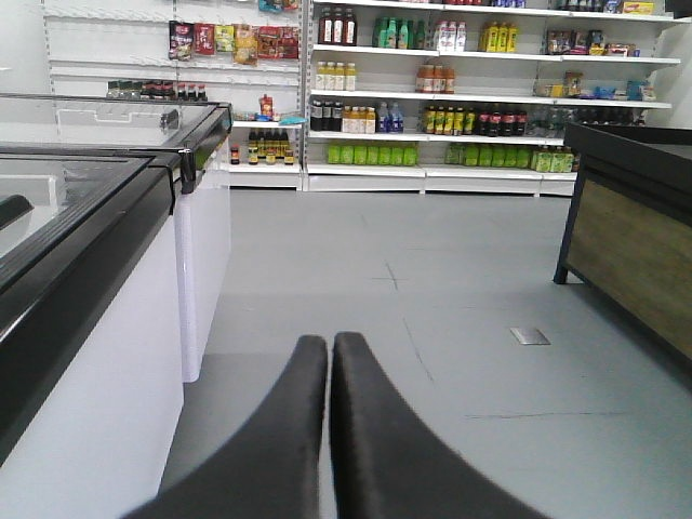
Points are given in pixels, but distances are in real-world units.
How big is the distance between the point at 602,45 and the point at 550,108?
54.1cm

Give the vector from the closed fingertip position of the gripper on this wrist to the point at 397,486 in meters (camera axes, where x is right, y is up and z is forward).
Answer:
(0.008, 0.000, -0.056)

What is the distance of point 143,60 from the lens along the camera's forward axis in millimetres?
3850

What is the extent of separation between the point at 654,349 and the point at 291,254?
1625mm

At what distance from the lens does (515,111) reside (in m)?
4.094

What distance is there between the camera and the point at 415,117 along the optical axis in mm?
4145

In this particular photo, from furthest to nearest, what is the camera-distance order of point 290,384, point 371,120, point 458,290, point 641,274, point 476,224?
1. point 371,120
2. point 476,224
3. point 458,290
4. point 641,274
5. point 290,384

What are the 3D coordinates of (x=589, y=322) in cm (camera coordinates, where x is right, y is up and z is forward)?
(104.8, -35.6, 218.8)

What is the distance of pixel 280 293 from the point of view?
231.5 cm

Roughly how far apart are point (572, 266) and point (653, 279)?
52.6 cm

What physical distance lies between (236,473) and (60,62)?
4.386 metres

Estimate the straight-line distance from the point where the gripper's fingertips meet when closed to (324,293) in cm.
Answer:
222.5

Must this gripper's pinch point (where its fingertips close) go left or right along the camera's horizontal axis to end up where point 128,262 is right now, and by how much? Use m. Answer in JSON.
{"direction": "left", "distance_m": 0.243}

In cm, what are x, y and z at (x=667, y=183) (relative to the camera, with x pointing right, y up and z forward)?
(108.5, 16.9, 173.9)

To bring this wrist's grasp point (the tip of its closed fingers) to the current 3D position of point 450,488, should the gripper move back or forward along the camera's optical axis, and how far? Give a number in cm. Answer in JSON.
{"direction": "back", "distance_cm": 5.6}

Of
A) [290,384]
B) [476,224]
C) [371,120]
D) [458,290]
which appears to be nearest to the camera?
[290,384]

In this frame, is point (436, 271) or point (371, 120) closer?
point (436, 271)

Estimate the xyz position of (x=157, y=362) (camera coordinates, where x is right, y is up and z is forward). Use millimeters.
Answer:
(-280, -204, 856)

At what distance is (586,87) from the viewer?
4.201 metres

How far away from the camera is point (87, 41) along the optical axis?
3811 millimetres

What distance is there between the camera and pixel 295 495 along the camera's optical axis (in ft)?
0.202

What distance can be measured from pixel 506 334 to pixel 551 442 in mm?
592

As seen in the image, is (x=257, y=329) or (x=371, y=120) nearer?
(x=257, y=329)

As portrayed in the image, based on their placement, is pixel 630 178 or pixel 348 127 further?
pixel 348 127

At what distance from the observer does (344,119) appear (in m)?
3.865

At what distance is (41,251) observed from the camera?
1.647 feet

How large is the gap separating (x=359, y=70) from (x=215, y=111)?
269.7cm
